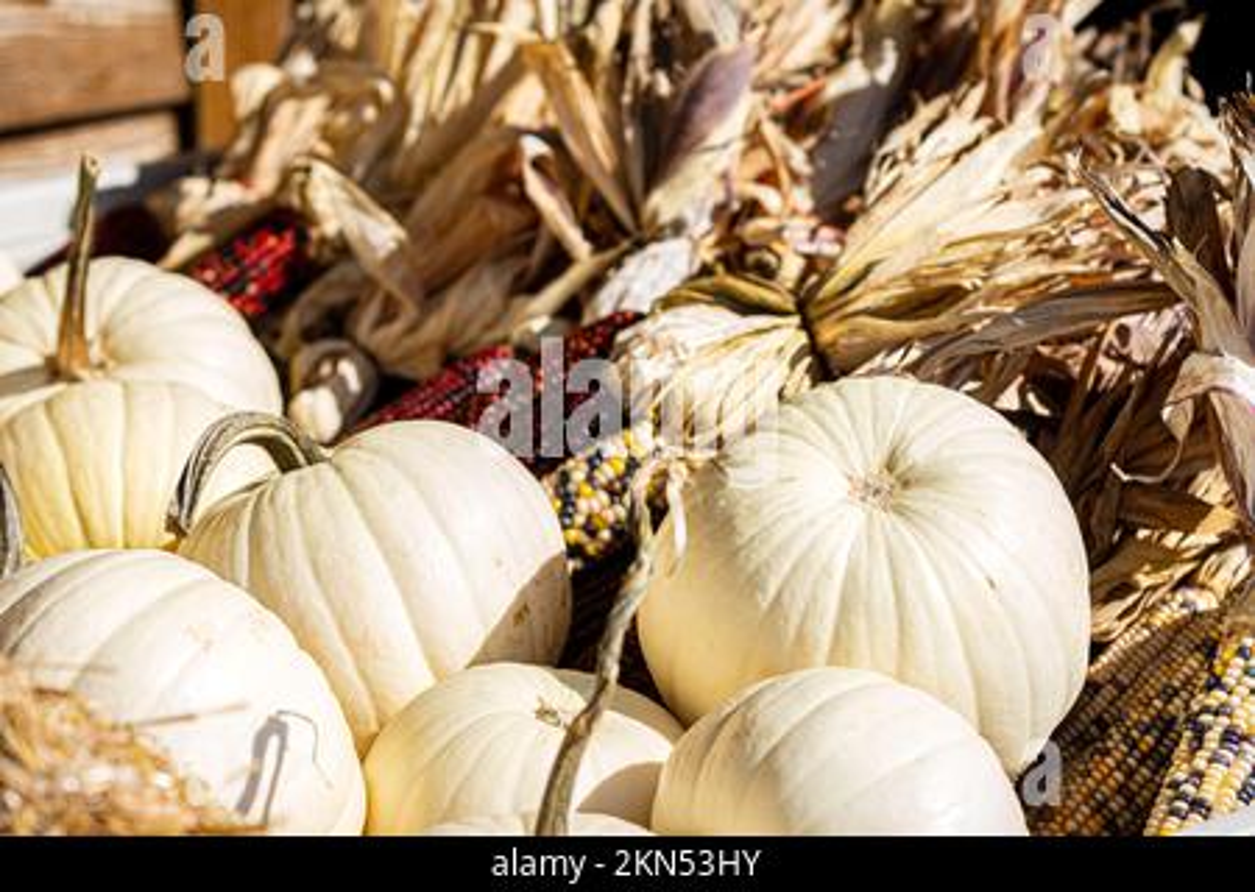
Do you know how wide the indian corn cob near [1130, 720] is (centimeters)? 4.2 cm.
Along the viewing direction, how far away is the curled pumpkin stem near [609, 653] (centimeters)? 66.3 cm.
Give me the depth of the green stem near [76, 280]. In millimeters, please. 943 mm.
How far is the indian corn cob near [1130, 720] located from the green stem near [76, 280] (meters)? 0.485 m.
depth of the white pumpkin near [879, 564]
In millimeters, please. 782 mm.
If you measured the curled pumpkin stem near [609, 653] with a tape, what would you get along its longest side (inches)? 4.8 in.
